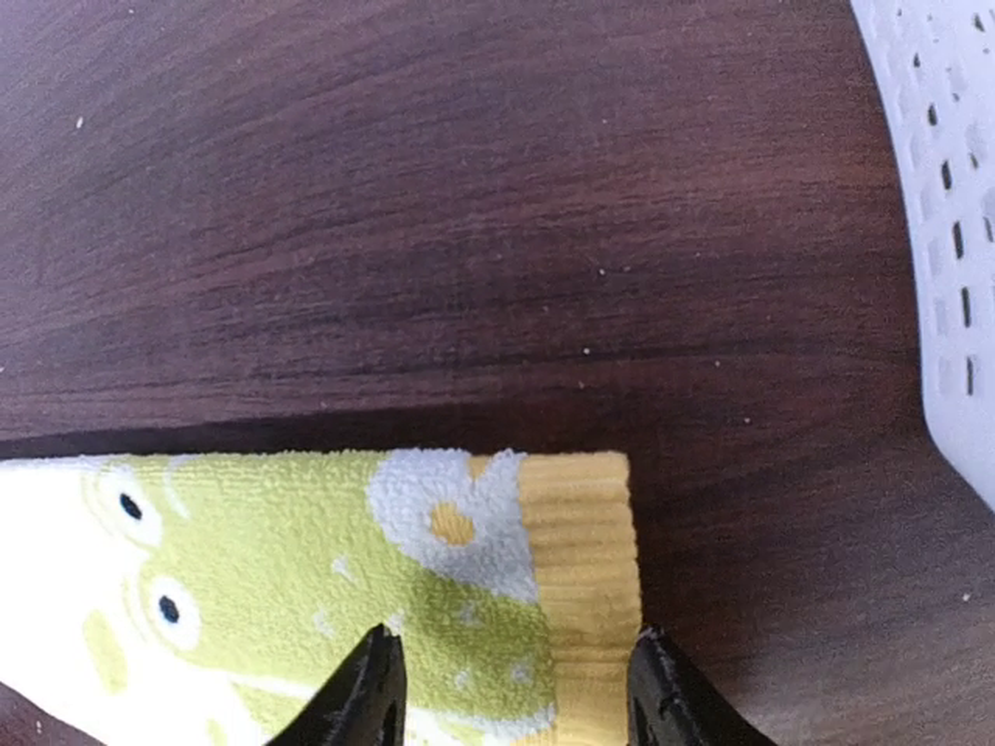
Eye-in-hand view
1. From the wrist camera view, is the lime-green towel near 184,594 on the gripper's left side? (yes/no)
yes
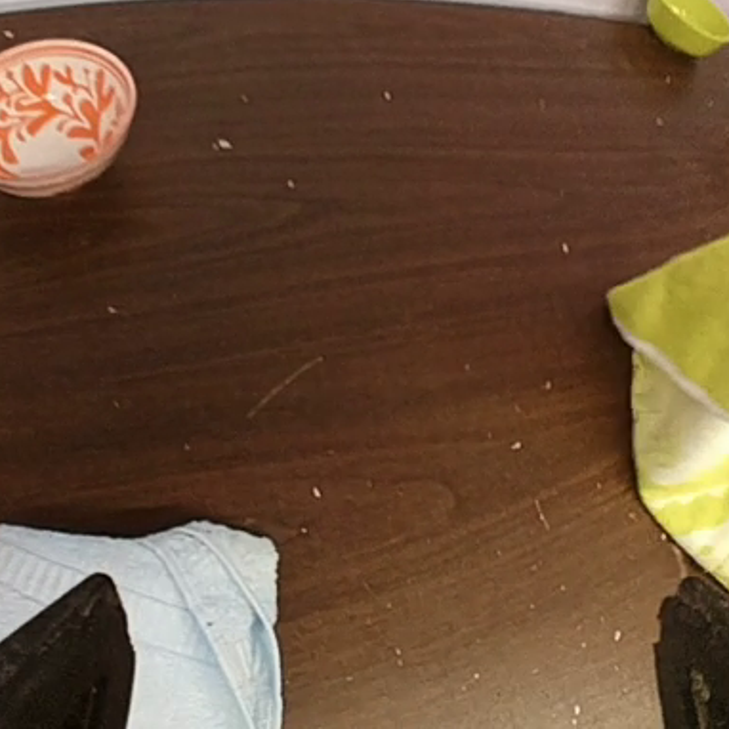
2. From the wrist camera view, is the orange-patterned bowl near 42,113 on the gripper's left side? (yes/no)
yes
